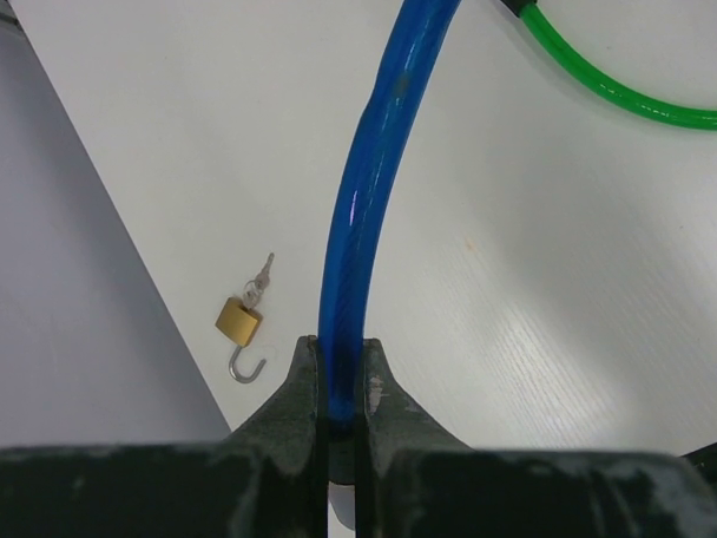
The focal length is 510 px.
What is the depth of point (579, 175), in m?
0.361
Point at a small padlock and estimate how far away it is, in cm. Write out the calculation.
Pixel: (238, 322)
Endpoints: (221, 309), (254, 334)
Apparent size = √((254 - 221)² + (334 - 309)²) = 41 px
Physical size ≈ 3.9 cm
Distance = focal length × physical size / apparent size = 510 × 3.9 / 41 = 48.5 cm
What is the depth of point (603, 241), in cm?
35.9
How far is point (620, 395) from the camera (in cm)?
36.2
